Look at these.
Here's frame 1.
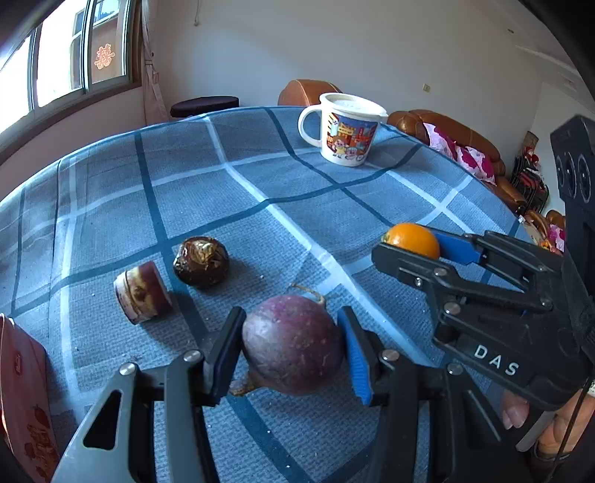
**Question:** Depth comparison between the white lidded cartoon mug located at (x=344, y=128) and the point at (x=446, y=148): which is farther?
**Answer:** the point at (x=446, y=148)

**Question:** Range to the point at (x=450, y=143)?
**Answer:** about 1.632 meters

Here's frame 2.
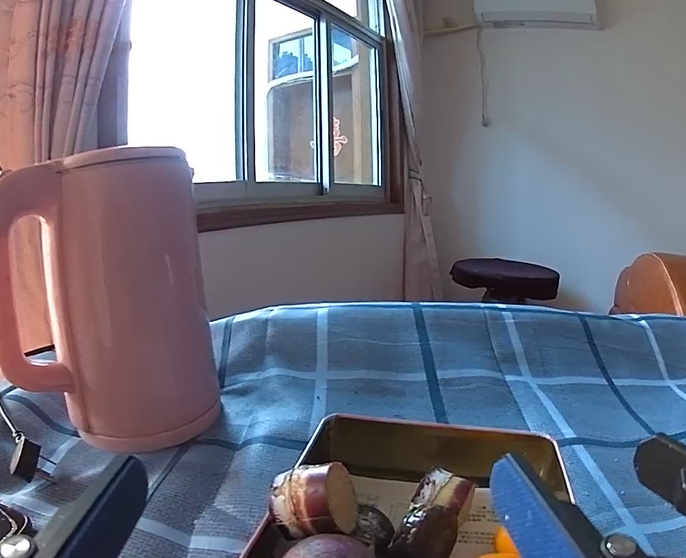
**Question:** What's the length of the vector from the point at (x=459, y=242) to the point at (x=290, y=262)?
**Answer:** about 1.397 meters

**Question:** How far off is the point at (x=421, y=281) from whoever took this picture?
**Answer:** about 2.510 meters

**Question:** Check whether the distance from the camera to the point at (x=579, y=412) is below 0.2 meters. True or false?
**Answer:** false

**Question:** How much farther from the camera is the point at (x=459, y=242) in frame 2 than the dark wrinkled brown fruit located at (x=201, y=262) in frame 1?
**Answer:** 2.497 meters

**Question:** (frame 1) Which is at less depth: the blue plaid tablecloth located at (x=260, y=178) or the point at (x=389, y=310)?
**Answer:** the point at (x=389, y=310)

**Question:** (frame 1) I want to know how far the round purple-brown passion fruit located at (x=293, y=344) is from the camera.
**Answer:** about 0.084 meters

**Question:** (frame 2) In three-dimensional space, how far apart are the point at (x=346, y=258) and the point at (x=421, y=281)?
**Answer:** about 0.703 meters

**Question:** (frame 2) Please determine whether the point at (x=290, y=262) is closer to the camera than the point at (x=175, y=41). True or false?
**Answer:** false

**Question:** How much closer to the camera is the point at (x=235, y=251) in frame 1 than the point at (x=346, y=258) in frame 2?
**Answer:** 1.813 meters

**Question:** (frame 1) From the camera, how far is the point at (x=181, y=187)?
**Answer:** about 0.230 meters

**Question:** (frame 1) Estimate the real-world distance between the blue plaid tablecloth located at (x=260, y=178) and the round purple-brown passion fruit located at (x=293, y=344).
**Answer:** about 0.213 meters

